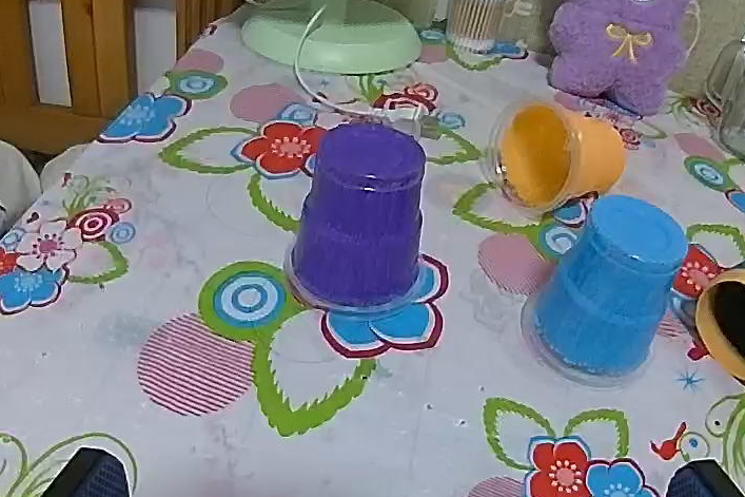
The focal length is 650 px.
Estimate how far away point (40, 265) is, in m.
0.328
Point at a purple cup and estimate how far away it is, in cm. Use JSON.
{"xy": [360, 214], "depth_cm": 30.8}
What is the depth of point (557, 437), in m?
0.299
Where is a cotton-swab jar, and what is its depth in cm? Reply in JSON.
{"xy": [478, 11], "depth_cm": 62.5}
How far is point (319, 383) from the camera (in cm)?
30.3
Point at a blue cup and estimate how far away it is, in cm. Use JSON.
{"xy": [608, 288], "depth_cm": 29.6}
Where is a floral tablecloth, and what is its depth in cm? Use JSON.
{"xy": [345, 483], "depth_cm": 26.5}
